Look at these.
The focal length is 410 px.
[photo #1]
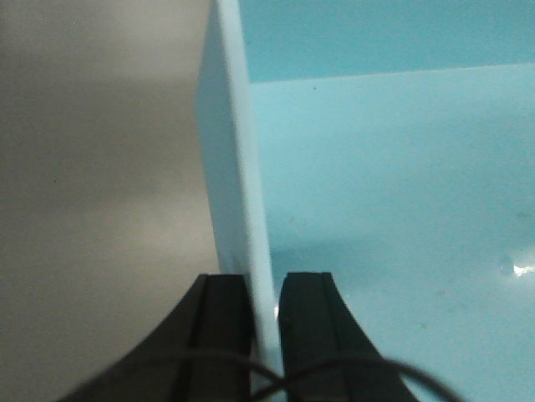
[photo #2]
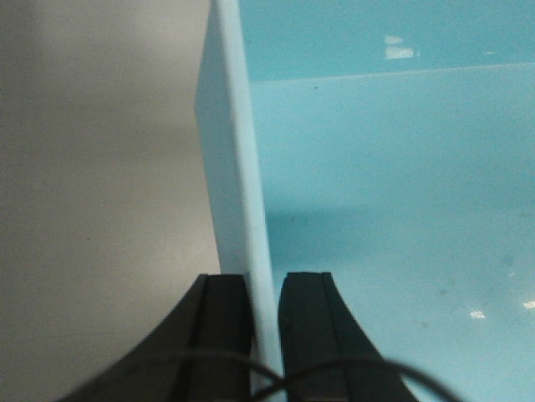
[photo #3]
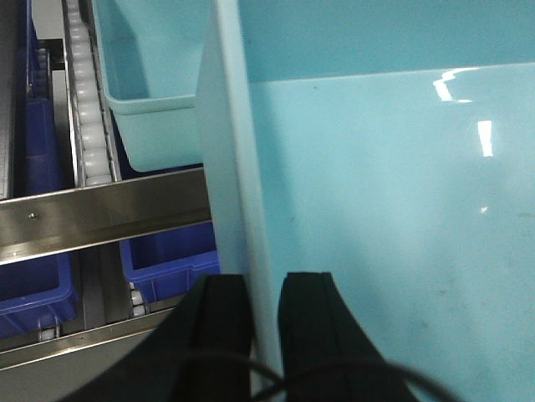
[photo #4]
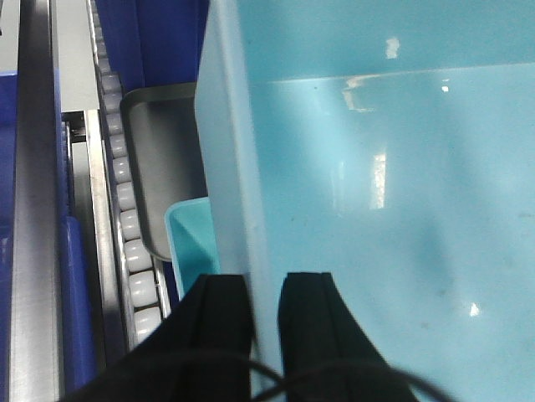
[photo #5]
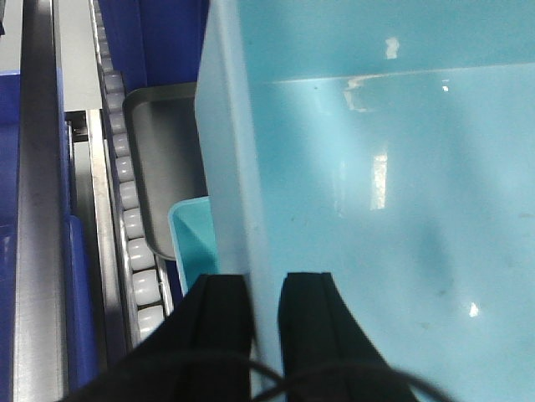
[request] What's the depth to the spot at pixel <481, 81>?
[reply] ~23.8 centimeters
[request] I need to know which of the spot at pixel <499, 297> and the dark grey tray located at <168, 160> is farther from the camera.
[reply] the dark grey tray located at <168, 160>
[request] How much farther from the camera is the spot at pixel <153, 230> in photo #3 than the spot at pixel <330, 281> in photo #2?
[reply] 36.2 centimeters
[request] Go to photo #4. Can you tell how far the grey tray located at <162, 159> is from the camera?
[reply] ~49.7 centimeters
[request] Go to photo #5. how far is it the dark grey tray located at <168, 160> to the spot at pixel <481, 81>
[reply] ~34.2 centimeters
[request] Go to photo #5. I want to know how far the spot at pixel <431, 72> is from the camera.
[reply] ~23.5 centimeters
